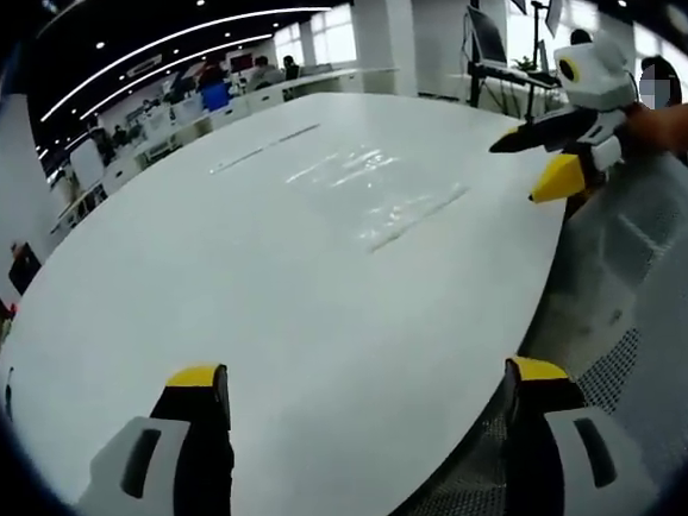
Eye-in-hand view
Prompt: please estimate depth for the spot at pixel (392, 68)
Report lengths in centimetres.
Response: roughly 257.0 cm

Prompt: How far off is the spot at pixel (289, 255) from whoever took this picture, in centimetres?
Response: roughly 25.2 cm

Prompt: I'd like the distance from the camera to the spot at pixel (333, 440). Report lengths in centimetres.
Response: roughly 12.6 cm

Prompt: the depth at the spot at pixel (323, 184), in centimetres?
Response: roughly 34.6 cm

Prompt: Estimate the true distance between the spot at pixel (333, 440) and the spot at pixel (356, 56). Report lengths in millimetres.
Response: roughly 4198 mm

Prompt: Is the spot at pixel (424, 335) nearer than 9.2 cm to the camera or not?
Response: no

